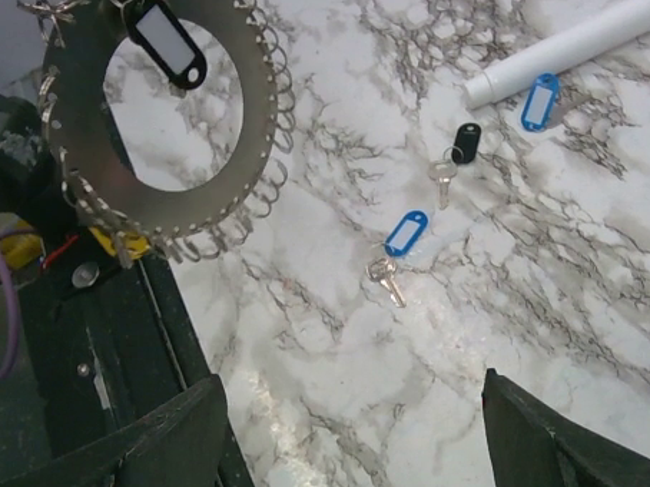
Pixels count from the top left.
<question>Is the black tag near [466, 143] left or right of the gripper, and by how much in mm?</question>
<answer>90 mm to the right</answer>
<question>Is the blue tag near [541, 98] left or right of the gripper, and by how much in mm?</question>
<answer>153 mm to the right</answer>
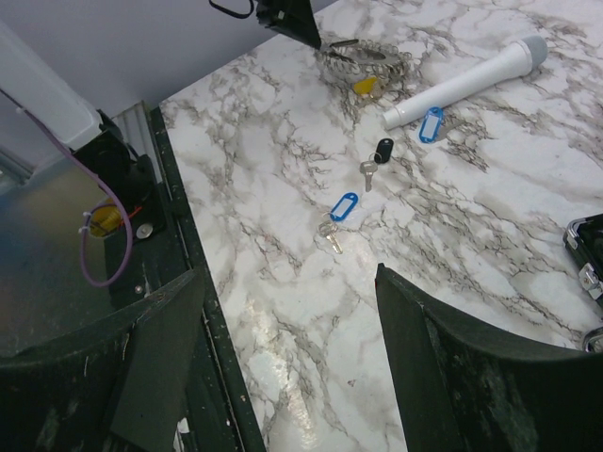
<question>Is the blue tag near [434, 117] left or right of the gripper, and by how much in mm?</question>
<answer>186 mm to the right</answer>
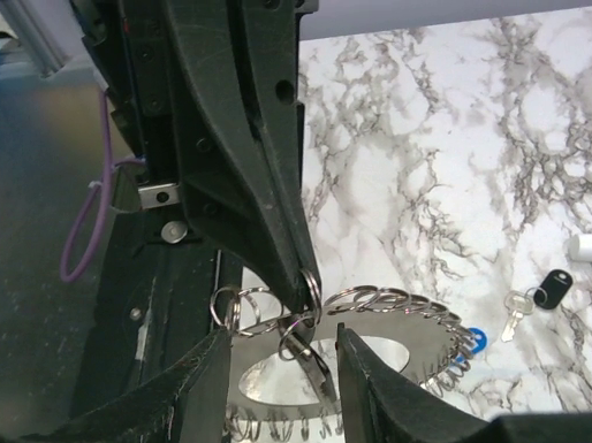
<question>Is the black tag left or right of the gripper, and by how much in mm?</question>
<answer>241 mm to the right</answer>
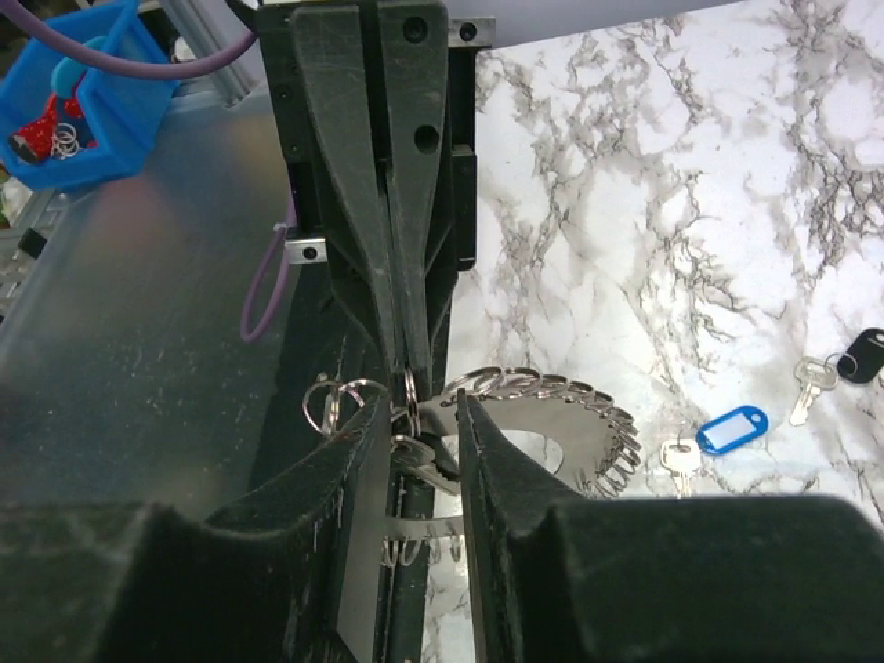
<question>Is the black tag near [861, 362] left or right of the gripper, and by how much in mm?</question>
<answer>284 mm to the right</answer>
